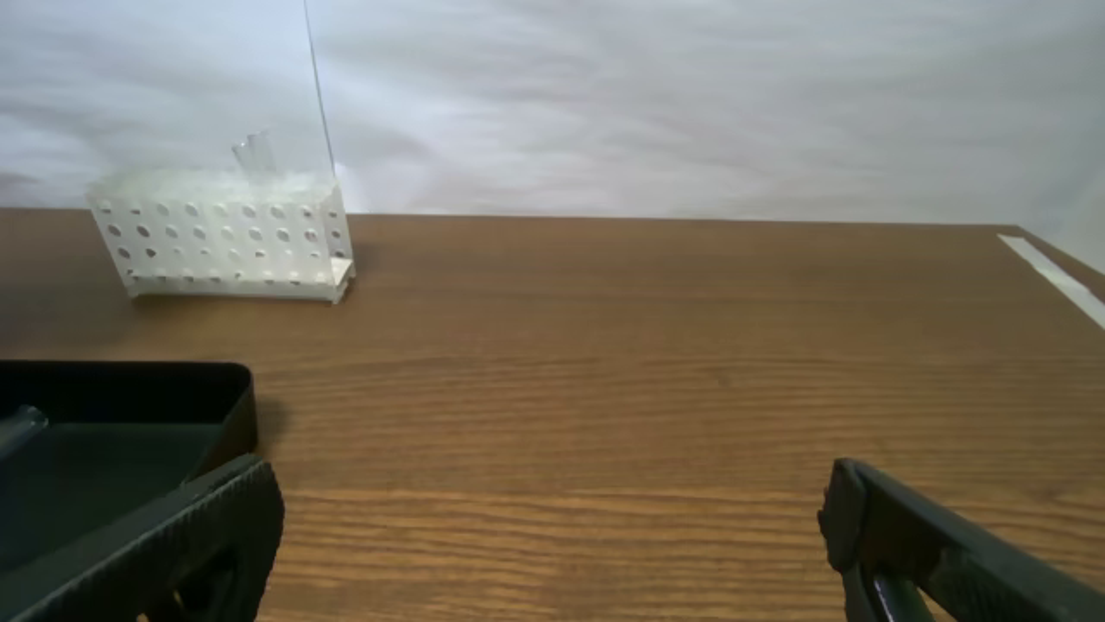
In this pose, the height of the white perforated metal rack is 9.1 cm.
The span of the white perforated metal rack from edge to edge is 10.0 cm.
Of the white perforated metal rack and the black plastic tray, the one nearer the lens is the black plastic tray.
